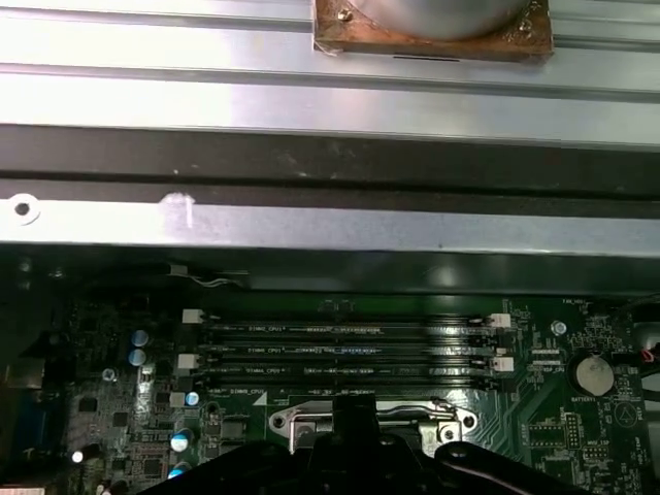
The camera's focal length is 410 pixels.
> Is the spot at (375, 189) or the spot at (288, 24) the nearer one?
The nearer one is the spot at (375, 189).
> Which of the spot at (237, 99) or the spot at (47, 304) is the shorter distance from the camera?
The closer one is the spot at (47, 304).
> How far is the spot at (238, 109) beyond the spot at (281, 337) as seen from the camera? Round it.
4 centimetres behind.
